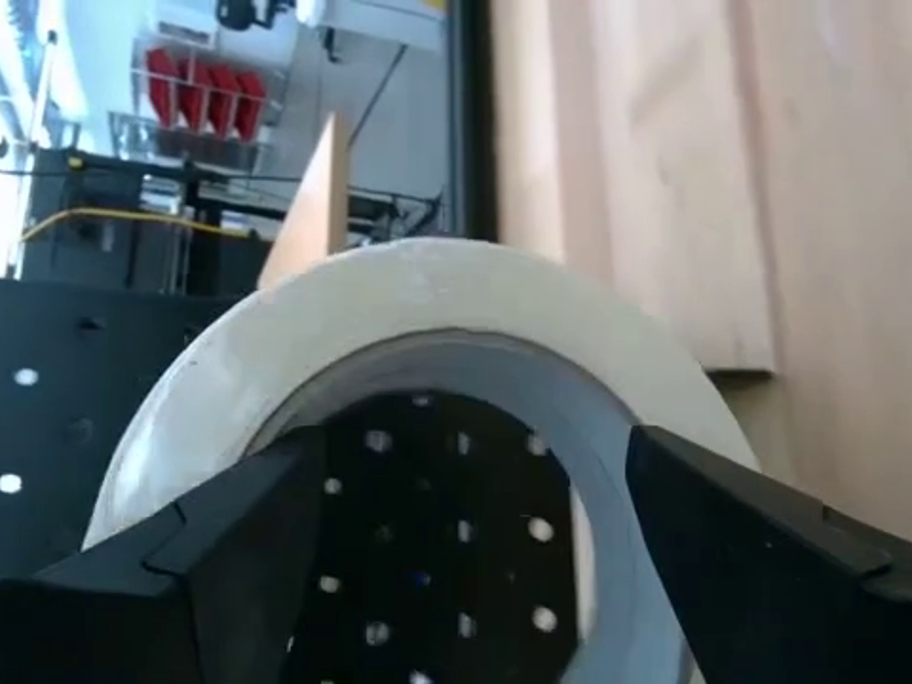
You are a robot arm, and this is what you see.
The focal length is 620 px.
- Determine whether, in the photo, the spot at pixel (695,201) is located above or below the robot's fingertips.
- Above.
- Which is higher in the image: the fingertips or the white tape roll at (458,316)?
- The white tape roll at (458,316).
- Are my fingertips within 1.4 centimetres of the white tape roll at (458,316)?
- No.
